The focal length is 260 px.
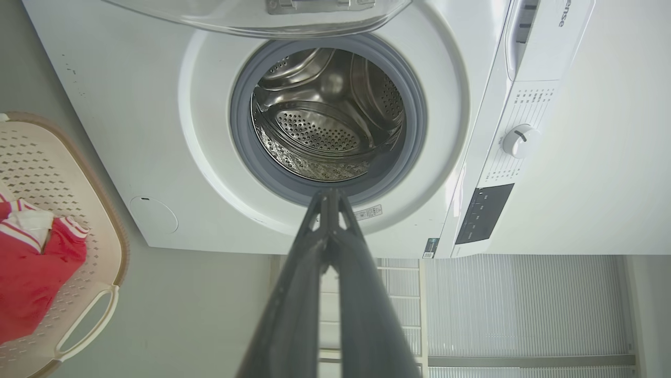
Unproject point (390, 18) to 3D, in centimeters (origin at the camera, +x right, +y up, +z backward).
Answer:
(7.9, 22.9, -36.0)

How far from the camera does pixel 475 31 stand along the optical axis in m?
0.354

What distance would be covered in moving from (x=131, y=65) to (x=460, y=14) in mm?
501

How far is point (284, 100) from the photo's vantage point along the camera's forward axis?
82.2cm

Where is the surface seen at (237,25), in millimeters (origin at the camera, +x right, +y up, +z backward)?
(-144, 231, -380)

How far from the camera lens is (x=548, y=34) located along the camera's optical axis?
14.09 inches

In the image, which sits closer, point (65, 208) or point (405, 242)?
point (65, 208)

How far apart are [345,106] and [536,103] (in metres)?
0.515

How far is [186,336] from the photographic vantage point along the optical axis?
2.726ft

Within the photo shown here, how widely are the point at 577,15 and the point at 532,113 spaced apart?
0.147 meters

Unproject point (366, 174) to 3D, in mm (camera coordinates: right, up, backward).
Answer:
(68, 14, -549)

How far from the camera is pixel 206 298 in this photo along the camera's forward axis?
959mm

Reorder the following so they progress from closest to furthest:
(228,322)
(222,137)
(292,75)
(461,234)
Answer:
1. (222,137)
2. (461,234)
3. (292,75)
4. (228,322)

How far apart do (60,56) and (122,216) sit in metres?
0.347

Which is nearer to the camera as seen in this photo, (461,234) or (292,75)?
(461,234)

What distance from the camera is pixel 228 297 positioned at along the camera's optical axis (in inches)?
44.58

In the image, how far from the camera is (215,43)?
0.394m

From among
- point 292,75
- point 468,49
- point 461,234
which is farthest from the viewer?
point 292,75

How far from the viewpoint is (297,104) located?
0.827 m

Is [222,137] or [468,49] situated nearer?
[468,49]

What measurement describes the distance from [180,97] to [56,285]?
0.339 meters

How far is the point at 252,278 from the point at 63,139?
1.225m

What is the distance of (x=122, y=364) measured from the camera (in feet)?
1.914
